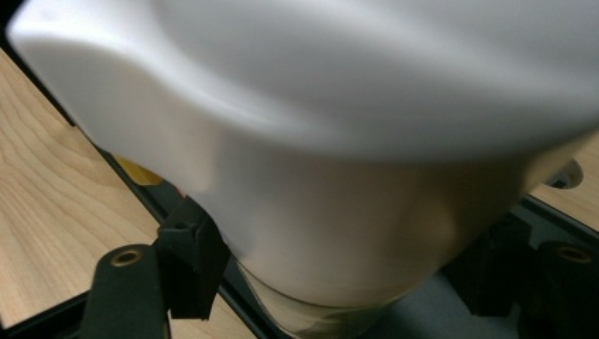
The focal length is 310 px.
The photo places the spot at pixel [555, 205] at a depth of 9.5 inches.
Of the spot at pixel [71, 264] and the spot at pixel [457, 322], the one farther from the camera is the spot at pixel [71, 264].
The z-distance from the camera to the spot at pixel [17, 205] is 9.3 inches.
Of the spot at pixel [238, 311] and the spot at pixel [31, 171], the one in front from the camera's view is the spot at pixel [238, 311].
